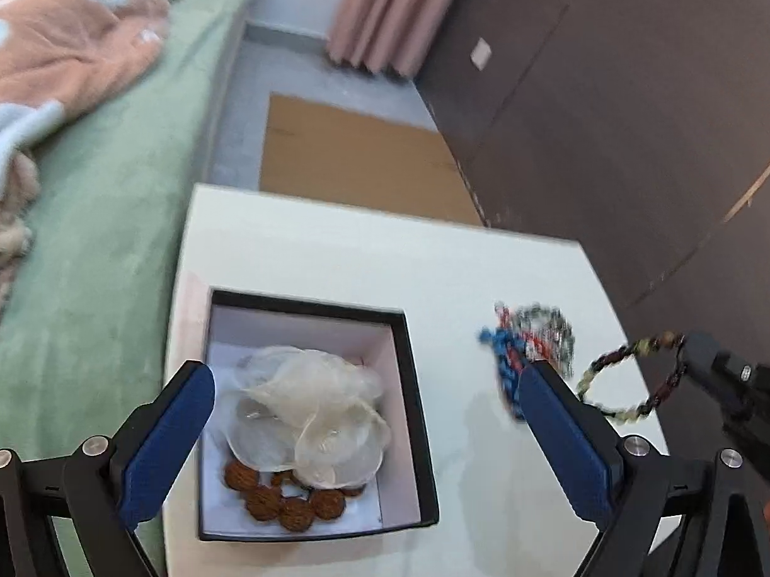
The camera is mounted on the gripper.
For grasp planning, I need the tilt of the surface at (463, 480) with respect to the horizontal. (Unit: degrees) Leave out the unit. 0
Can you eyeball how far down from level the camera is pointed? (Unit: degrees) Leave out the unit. 48
